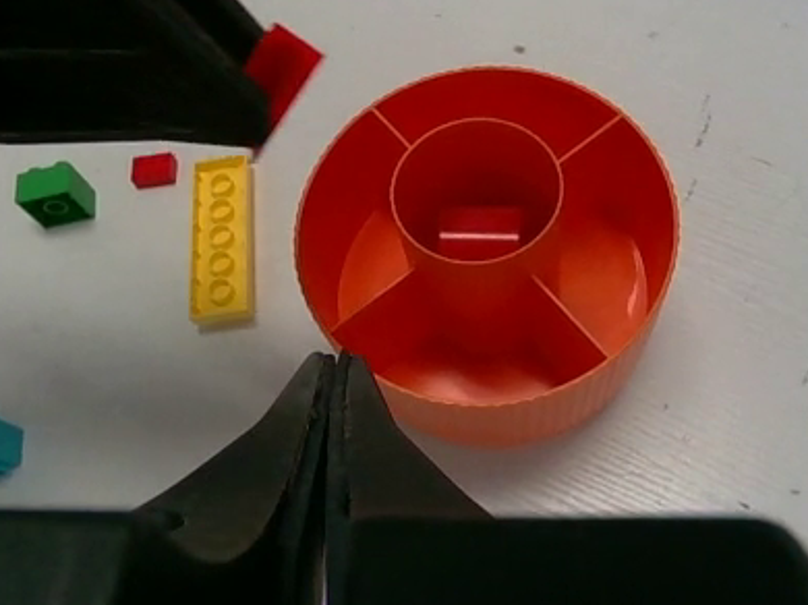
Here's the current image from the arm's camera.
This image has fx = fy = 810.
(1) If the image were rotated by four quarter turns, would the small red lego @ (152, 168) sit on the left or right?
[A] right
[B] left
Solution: [B] left
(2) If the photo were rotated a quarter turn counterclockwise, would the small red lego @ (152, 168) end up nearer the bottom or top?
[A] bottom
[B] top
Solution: [A] bottom
